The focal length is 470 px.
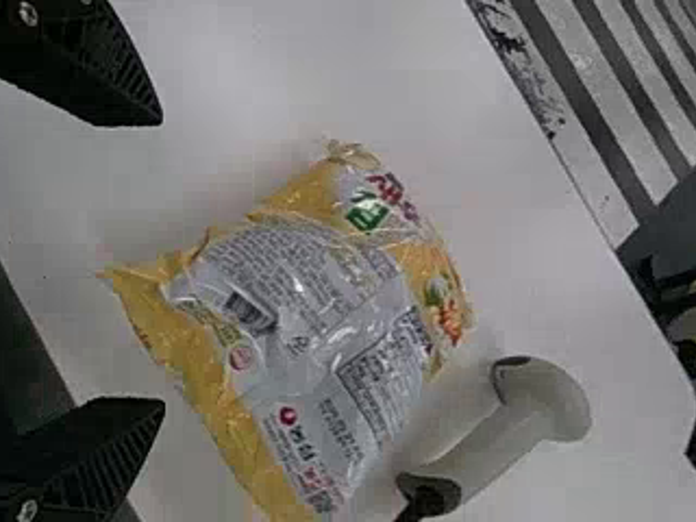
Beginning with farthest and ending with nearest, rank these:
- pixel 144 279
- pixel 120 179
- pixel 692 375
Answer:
pixel 692 375 → pixel 120 179 → pixel 144 279

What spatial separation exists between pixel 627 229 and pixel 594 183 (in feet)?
0.968

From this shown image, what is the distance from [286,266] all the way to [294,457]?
0.311 feet

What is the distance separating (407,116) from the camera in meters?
0.469

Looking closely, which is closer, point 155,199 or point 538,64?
point 155,199

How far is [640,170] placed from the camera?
9.151 feet

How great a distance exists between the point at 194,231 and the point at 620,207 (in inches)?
104.70

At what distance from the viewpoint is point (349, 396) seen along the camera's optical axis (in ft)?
0.786

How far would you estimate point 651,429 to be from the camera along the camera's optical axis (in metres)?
0.525

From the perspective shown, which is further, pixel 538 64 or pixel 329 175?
pixel 538 64

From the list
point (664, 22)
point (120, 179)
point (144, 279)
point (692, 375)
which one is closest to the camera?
point (144, 279)

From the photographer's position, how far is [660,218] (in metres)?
2.726

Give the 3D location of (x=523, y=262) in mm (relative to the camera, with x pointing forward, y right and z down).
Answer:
(493, 181, 1)

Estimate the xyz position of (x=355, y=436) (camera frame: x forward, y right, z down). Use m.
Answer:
(0.235, 0.004, 0.087)

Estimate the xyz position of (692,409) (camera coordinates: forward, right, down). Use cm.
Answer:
(59.1, 42.7, 18.5)

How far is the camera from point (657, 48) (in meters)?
3.886

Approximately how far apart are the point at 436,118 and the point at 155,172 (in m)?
0.302

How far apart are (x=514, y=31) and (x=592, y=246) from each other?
2.298 m

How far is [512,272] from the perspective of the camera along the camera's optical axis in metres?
0.475

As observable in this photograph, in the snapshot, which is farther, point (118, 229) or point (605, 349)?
point (605, 349)

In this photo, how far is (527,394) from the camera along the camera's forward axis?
0.349 m

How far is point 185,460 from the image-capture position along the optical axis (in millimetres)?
252

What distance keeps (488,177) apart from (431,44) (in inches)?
6.60
